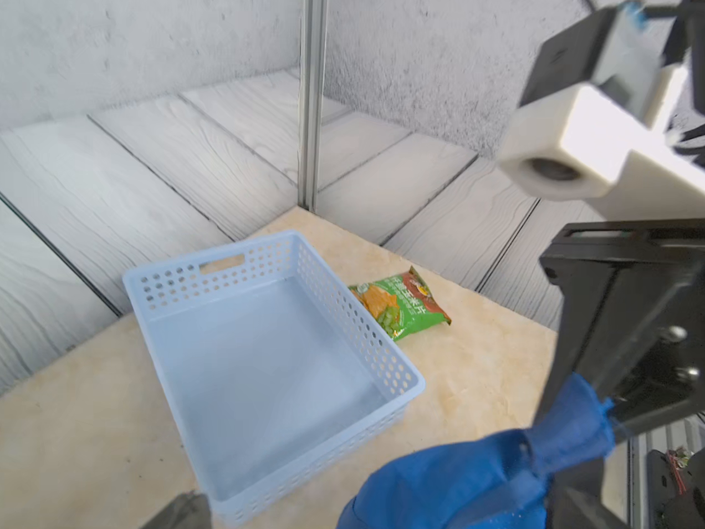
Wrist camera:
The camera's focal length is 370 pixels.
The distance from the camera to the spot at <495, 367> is 22 in.
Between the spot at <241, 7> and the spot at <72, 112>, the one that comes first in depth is the spot at <72, 112>.
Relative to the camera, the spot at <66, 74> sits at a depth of 16 in.
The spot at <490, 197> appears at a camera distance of 25 in.
